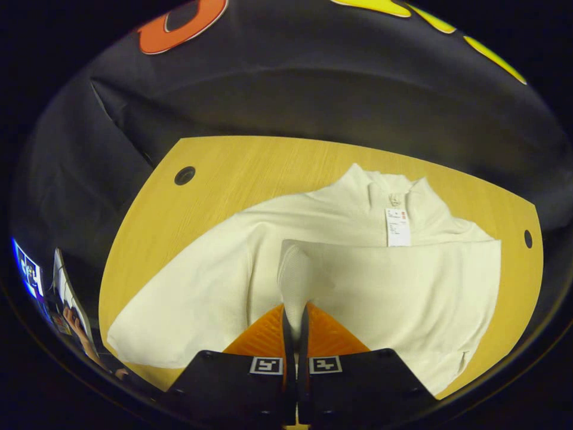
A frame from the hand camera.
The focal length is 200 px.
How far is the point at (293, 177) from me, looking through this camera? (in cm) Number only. 34.1
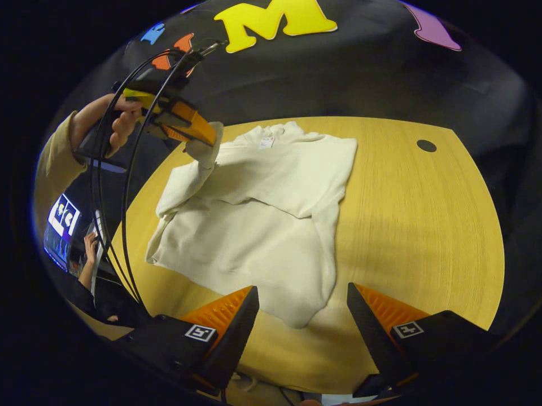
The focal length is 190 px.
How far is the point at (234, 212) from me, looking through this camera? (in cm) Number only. 34.3
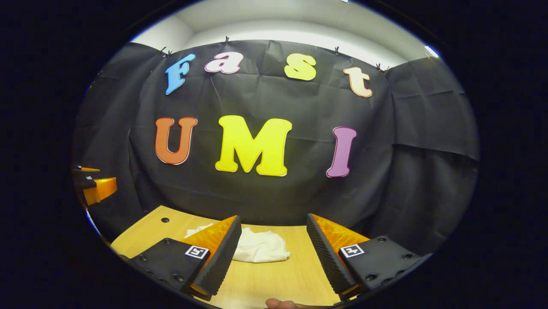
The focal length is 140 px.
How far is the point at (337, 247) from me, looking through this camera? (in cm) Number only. 7.4
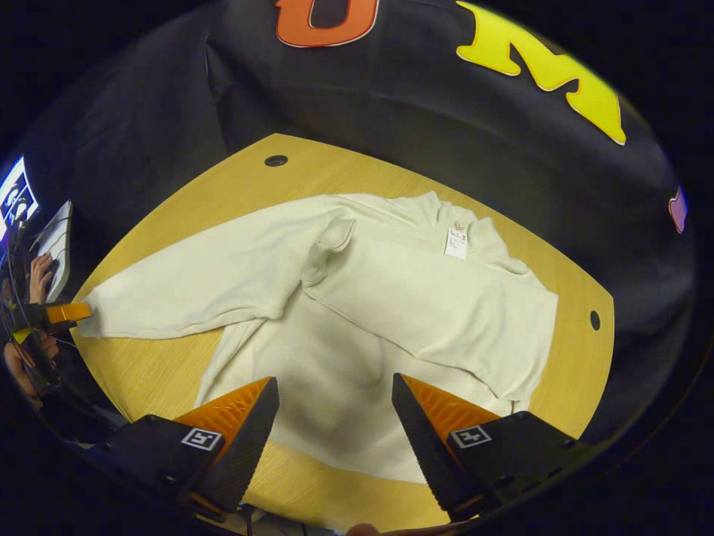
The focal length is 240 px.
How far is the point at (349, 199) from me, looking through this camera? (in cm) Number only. 41.7
